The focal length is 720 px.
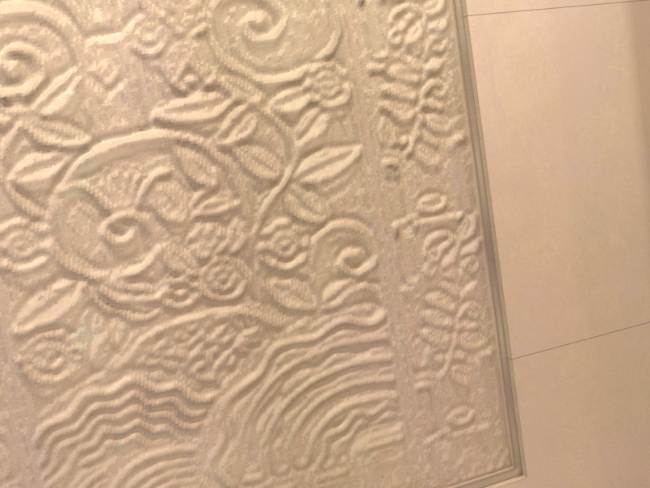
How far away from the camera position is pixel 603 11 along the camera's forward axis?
4.50 ft

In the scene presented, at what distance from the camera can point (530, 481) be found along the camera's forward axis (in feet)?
4.51

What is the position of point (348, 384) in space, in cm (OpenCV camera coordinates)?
(4, 25, 128)

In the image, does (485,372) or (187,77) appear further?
(485,372)

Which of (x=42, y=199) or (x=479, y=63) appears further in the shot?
(x=479, y=63)

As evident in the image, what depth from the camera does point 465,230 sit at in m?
1.33

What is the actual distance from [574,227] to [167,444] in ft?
2.79

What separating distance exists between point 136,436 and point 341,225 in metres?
0.49

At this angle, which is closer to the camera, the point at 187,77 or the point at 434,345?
the point at 187,77

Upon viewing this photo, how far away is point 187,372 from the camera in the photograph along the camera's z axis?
1.19m

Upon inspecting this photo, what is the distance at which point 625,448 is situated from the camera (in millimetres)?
1440

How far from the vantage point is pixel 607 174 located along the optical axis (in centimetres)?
139

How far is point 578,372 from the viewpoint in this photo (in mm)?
1395

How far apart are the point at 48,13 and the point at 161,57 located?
0.17 metres

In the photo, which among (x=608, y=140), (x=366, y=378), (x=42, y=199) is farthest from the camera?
(x=608, y=140)

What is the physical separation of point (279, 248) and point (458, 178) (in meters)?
0.36

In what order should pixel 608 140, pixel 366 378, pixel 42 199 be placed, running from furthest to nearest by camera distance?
pixel 608 140
pixel 366 378
pixel 42 199

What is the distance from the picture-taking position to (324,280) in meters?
1.26

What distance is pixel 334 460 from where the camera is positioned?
1.28 meters

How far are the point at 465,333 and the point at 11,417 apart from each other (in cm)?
79

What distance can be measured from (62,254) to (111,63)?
0.31m

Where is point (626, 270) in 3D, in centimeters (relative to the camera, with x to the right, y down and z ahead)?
(61, 5, 142)

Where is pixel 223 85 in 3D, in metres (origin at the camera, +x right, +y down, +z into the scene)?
(-0.17, -0.26, 1.19)
